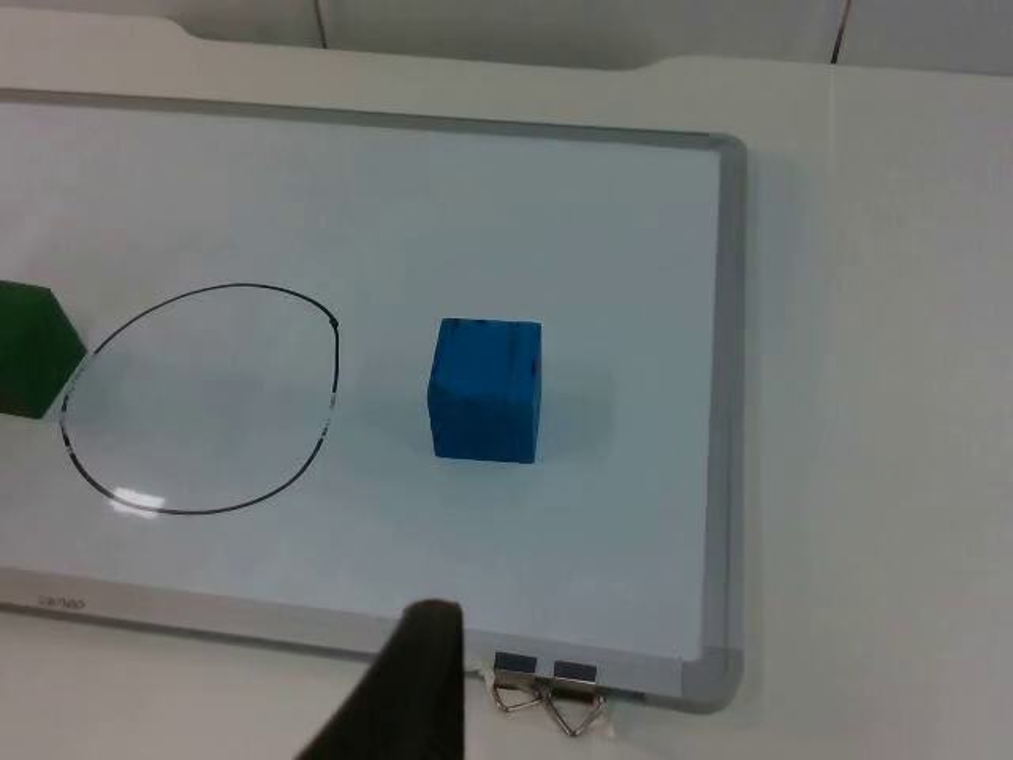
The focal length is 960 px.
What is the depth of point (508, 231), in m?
0.579
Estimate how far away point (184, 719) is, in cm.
39.5
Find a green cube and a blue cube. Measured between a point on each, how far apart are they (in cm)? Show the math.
Green cube: pixel (32, 347), depth ≈ 48.3 cm
Blue cube: pixel (486, 390), depth ≈ 42.9 cm
Gap across the image ≈ 22.7 cm
Depth gap = 48.3 - 42.9 = 5.4 cm
Total distance = sqrt(gap across the image^2 + depth gap^2) = sqrt(22.7^2 + 5.4^2) = 23.3 cm
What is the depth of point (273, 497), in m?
0.459
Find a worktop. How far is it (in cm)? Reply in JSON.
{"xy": [887, 317], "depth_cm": 52.9}
